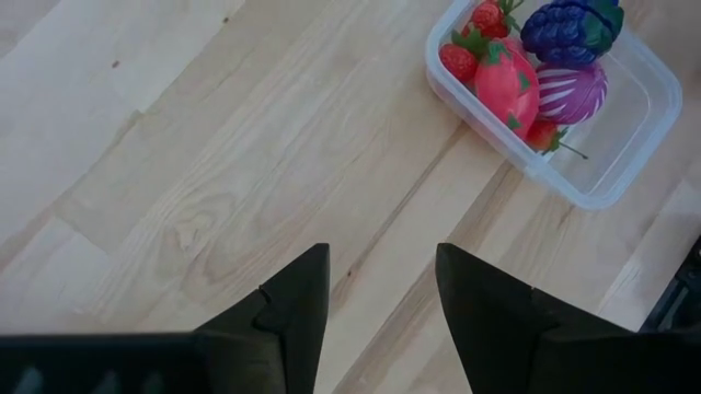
In gripper-forward terms, how far away is the magenta striped ball at <572, 92> from the tips? (Unit: cm) Answer in a sentence. Along the gripper's pointing direction, the magenta striped ball at <572, 92> lies ahead of the fingertips by 16.4 cm.
Identify whether the magenta striped ball at <572, 92> is left or right of the gripper in the image. Answer in a sentence. Measured against the claw, the magenta striped ball at <572, 92> lies right.
wrist camera: gripper needs up or down to point at the magenta striped ball at <572, 92>? Answer in a sentence. Seen from the hand camera, aiming at the magenta striped ball at <572, 92> calls for a shift up.
